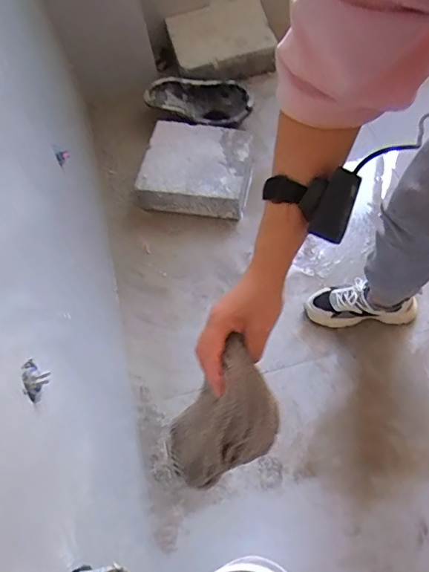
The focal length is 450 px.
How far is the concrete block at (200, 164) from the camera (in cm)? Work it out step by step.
Edges: (141, 163), (252, 176)
True span ≈ 33.3 cm
Apparent span = sqrt((252 - 141)^2 + (176 - 163)^2) = 112 px
Distance = focal length * true span / apparent span = 450 * 33.3 / 112 = 133.8 cm
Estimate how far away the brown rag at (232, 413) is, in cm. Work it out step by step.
Edges: (261, 373), (189, 486)
True span ≈ 14.5 cm
Apparent span = sqrt((261 - 189)^2 + (486 - 373)^2) = 134 px
Distance = focal length * true span / apparent span = 450 * 14.5 / 134 = 48.7 cm
